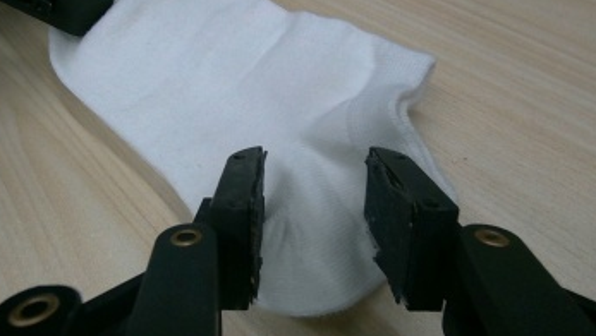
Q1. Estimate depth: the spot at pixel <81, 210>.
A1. I'd estimate 0.127 metres.

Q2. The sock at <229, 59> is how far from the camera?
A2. Roughly 0.130 metres.

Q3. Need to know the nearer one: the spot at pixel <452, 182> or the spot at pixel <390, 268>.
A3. The nearer one is the spot at pixel <390, 268>.

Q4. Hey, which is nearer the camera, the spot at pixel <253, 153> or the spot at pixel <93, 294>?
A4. The spot at pixel <253, 153> is in front.

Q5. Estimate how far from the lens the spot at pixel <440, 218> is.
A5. Around 0.068 metres.

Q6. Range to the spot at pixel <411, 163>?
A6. The spot at pixel <411, 163> sits about 0.083 metres away.

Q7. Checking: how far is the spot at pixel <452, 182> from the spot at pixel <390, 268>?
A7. Around 0.051 metres.

